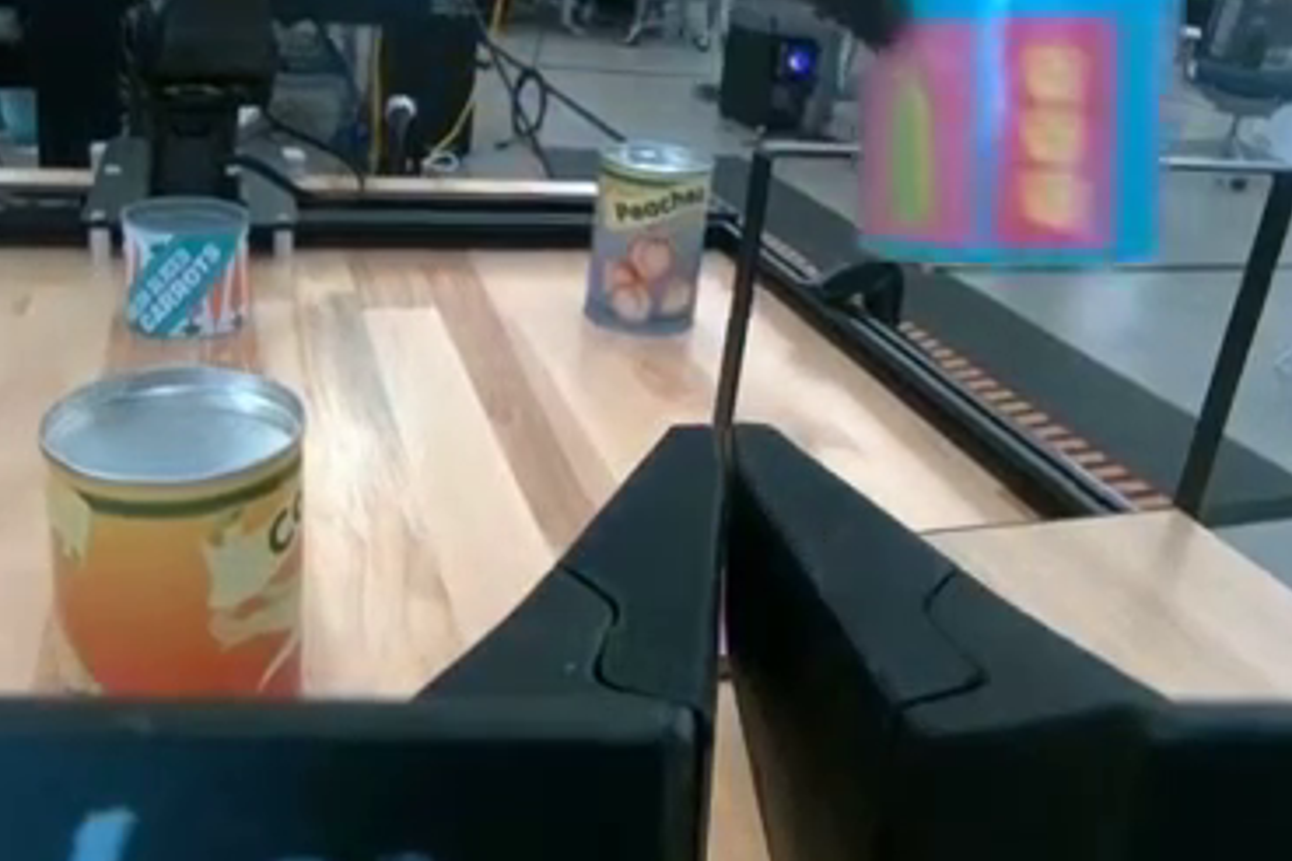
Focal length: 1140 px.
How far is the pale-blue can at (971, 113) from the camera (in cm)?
21.4
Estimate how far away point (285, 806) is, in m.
0.035
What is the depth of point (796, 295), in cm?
75.3
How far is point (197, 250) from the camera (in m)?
0.593
